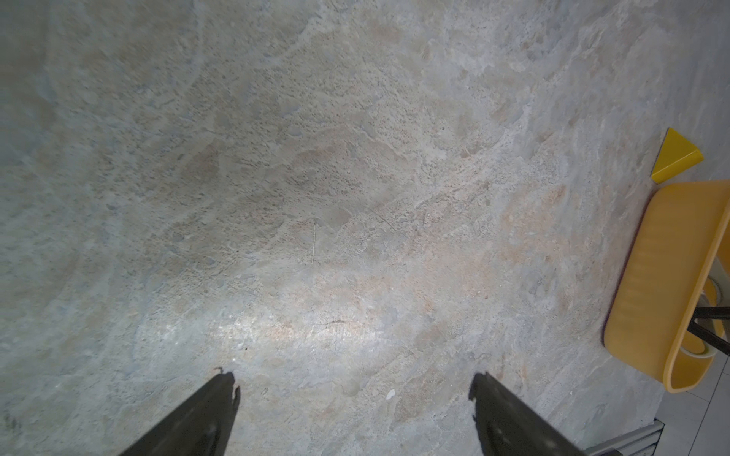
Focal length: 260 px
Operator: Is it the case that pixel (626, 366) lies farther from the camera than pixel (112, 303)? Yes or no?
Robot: Yes
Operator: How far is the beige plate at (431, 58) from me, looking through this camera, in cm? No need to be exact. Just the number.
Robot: Beige plate not visible
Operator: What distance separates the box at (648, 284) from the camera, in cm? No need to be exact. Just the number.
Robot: 31
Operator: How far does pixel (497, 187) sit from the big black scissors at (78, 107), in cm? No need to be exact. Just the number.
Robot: Not in frame
